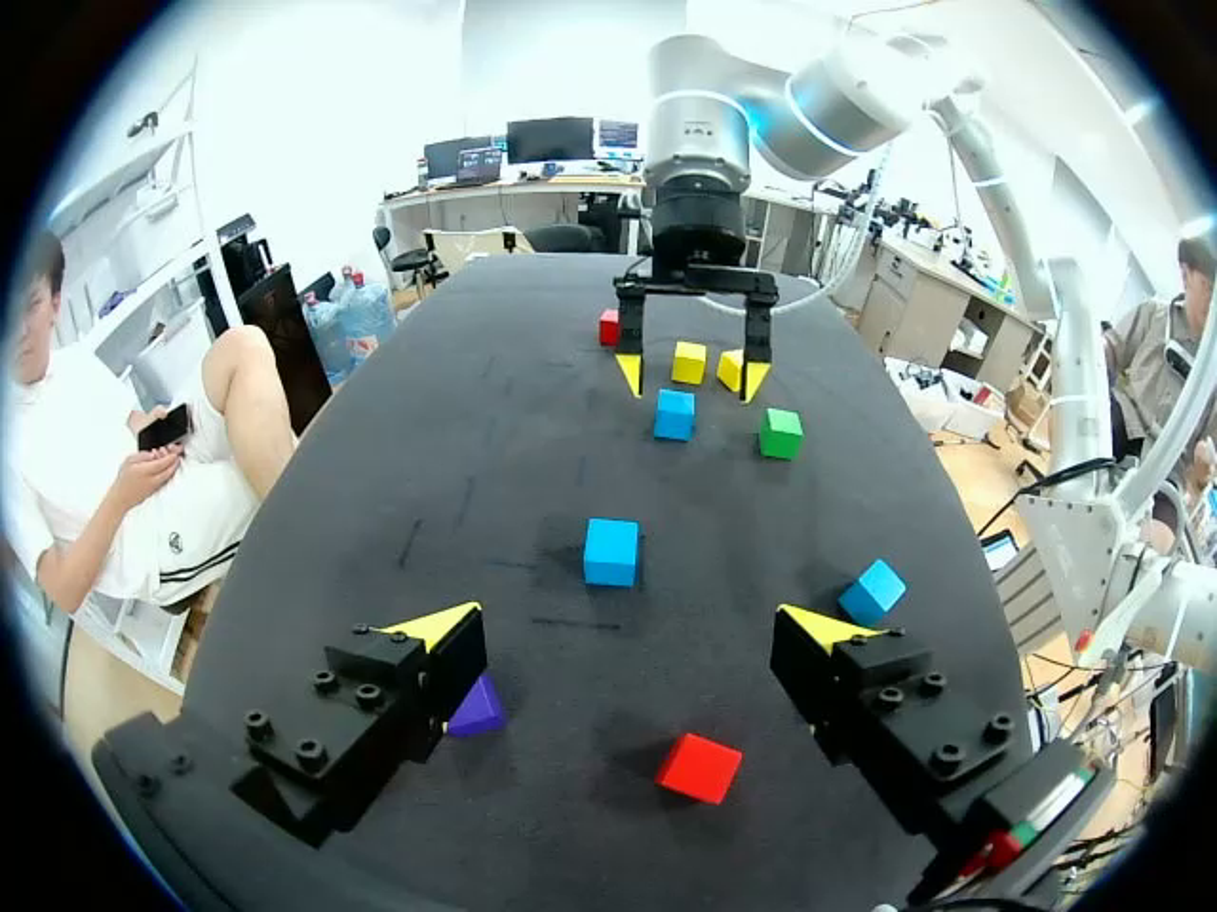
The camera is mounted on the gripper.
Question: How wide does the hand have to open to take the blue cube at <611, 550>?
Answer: 3.0 centimetres

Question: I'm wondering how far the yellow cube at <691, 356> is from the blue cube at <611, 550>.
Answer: 23.0 centimetres

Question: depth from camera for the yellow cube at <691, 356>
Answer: 38.1 centimetres

